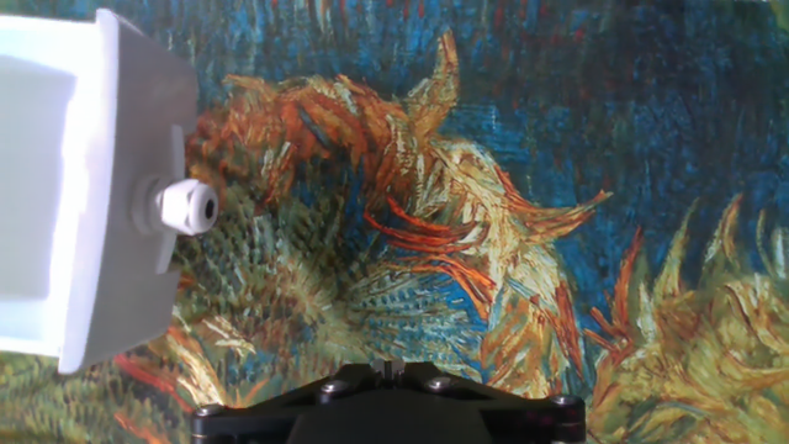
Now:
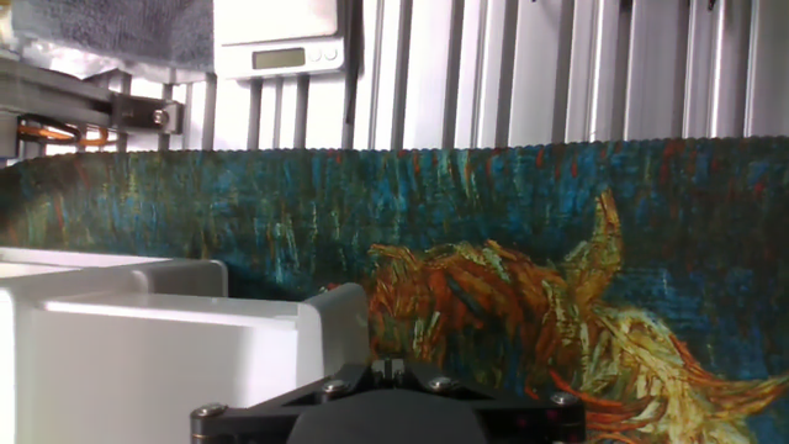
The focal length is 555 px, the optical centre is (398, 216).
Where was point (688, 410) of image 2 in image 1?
[506, 234]
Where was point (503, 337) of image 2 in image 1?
[347, 166]
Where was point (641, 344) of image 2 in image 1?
[469, 174]
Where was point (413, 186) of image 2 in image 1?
[270, 19]
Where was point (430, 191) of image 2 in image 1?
[287, 25]
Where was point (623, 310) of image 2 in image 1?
[455, 142]
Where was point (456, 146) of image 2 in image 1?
out of view
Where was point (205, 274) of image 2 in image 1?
hidden
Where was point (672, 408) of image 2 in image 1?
[493, 233]
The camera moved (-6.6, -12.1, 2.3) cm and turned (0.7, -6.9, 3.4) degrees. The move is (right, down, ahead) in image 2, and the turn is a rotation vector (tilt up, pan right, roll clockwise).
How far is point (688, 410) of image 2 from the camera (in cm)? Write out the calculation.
In image 1: (506, 234)
Lens distortion: small
With the camera's turn undone = (506, 234) rotated by (-0.7, 6.9, -3.4) degrees = (579, 233)
Disparity in y = 233 − 410 = -177 px
Pixels from centre = 233 − 216 = 17 px
Depth = (focal length × move down − pixels from centre × move ahead) ÷ disparity = (555 × (-12.1) − 17 × 2.3) ÷ (-177) = (-6715.5 − 39.1) ÷ (-177) = -6754.6 ÷ (-177) = 38.2 cm
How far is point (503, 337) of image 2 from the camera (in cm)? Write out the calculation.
In image 1: (347, 166)
Lens distortion: small
With the camera's turn undone = (347, 166) rotated by (-0.7, 6.9, -3.4) degrees = (411, 174)
Disparity in y = 174 − 337 = -163 px
Pixels from centre = 174 − 216 = -42 px
Depth = (focal length × move down − pixels from centre × move ahead) ÷ disparity = (555 × (-12.1) − (-42) × 2.3) ÷ (-163) = (-6715.5 − (-96.6)) ÷ (-163) = -6618.9 ÷ (-163) = 40.6 cm
